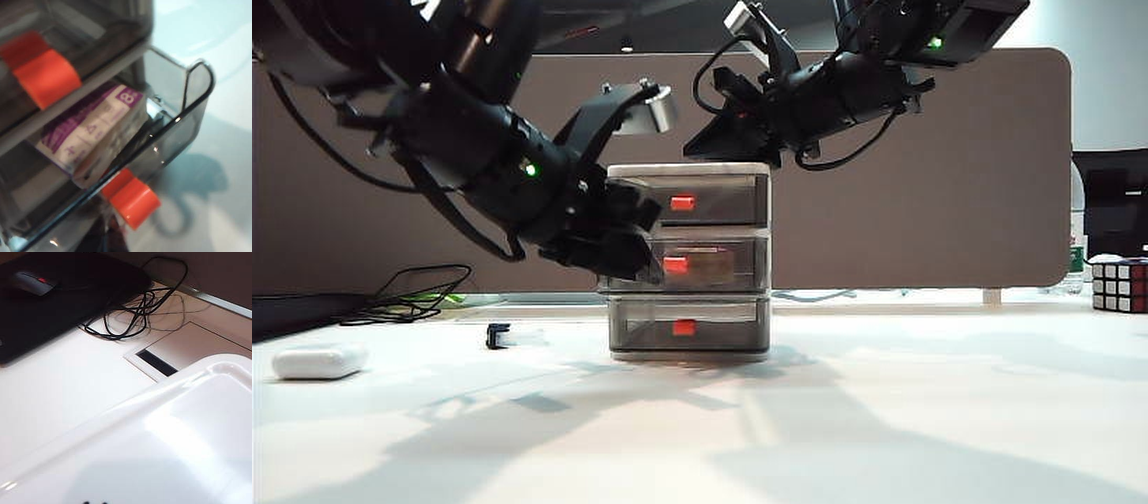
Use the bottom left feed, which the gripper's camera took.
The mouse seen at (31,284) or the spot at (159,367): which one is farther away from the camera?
The mouse seen at (31,284) is the farther one.

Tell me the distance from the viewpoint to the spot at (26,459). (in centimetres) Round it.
Around 33 centimetres.

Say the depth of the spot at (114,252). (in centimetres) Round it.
Roughly 64 centimetres from the viewpoint.

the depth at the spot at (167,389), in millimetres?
I'd estimate 350 millimetres.

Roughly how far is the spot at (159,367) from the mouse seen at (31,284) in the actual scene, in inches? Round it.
About 11 inches apart.

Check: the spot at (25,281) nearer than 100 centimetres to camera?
yes

